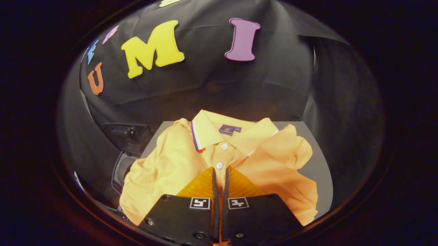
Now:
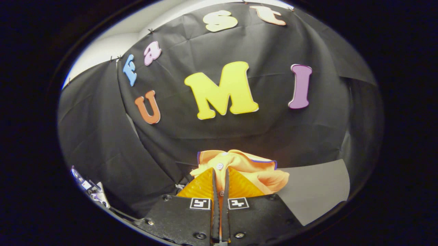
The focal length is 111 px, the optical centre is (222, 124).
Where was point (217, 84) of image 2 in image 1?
[146, 42]
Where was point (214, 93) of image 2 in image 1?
[142, 50]
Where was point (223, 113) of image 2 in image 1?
[150, 67]
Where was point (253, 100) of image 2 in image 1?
[178, 50]
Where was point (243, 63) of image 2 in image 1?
[173, 21]
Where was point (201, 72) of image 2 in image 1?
[135, 36]
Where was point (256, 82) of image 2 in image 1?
[184, 34]
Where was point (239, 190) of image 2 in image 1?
on the gripper
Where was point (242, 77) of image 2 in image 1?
[169, 32]
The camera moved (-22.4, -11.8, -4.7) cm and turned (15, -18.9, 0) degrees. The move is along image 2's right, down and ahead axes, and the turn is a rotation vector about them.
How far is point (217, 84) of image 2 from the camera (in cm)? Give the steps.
Same point in image 1: (146, 42)
Lens distortion: too large to triangulate
Estimated depth ≈ 54.3 cm
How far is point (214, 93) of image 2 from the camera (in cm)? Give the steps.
Same point in image 1: (142, 50)
Lens distortion: too large to triangulate
Estimated depth ≈ 57.1 cm
